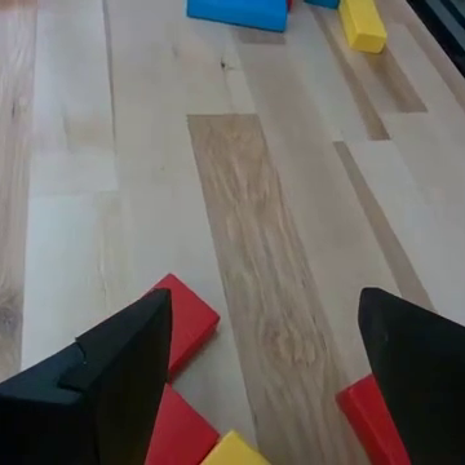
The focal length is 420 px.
> 4 cm forward along the gripper axis — would that still leave it short of the red oblong block at pixel (195,318)? Return a boolean.
true
> Tell me if the red oblong block at pixel (195,318) is further right than the fingers. Return a boolean.
false
> Am I supposed to move up or down in my camera frame to point at the red oblong block at pixel (195,318)?
down
